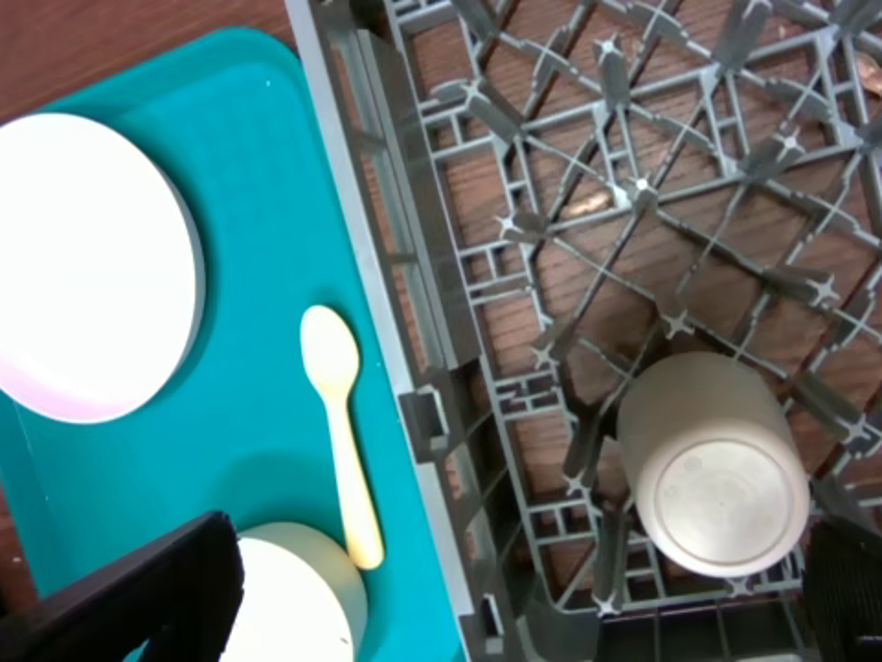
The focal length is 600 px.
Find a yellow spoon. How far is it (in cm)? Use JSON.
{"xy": [327, 339], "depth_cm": 33.9}
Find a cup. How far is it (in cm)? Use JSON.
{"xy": [715, 471], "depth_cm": 19.6}
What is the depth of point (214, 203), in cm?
35.6
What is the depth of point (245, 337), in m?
0.362
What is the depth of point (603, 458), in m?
0.323
